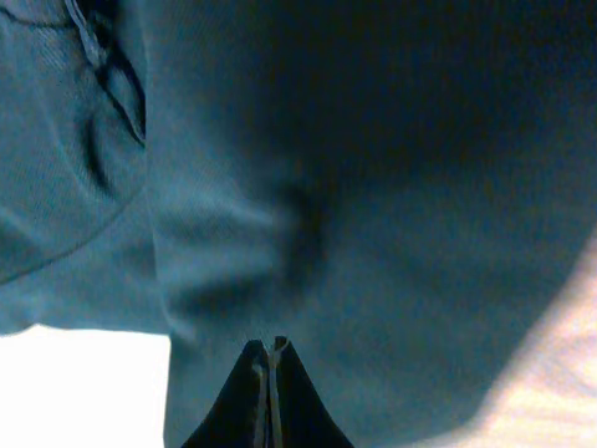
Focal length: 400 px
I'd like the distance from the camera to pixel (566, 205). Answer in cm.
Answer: 13.9cm
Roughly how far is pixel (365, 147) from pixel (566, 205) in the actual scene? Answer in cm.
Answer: 7.2cm
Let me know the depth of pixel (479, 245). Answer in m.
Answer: 0.143m
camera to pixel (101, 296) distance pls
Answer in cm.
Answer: 15.5cm
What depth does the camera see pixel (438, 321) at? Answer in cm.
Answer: 16.0cm
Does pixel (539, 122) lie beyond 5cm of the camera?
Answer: yes
